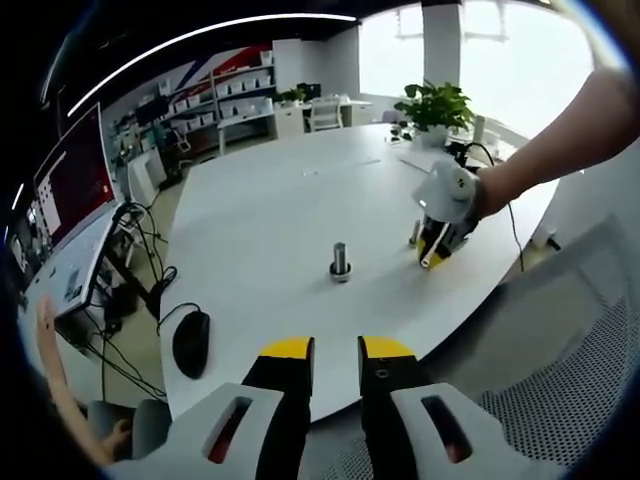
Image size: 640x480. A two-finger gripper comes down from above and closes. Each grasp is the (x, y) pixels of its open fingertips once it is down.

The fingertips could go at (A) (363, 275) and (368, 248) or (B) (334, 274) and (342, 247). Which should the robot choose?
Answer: B

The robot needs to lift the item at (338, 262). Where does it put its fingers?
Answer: [[322, 258], [358, 263]]

